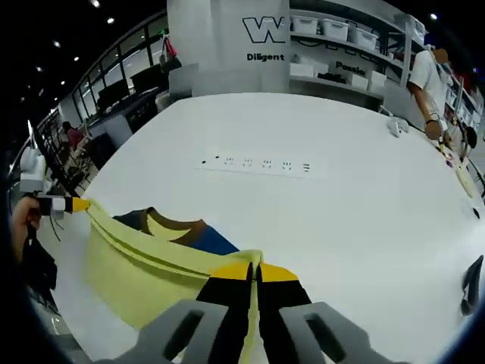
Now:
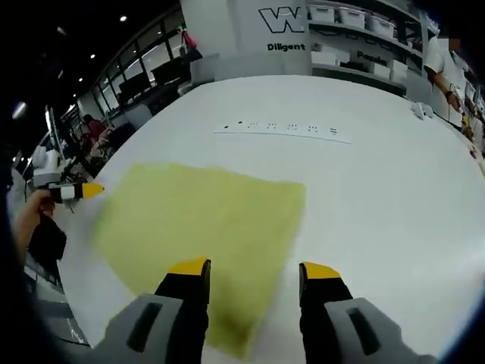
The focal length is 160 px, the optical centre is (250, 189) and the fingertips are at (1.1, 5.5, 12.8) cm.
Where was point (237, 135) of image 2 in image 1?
[214, 173]
